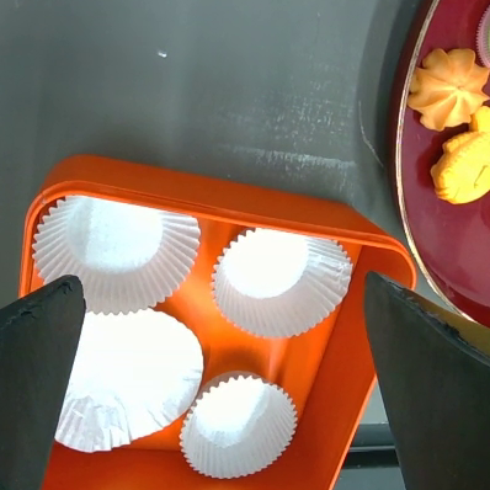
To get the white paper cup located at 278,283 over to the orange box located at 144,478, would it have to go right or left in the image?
Left.
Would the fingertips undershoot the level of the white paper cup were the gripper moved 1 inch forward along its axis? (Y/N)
Y.
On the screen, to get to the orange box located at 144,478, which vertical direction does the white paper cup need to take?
Down.
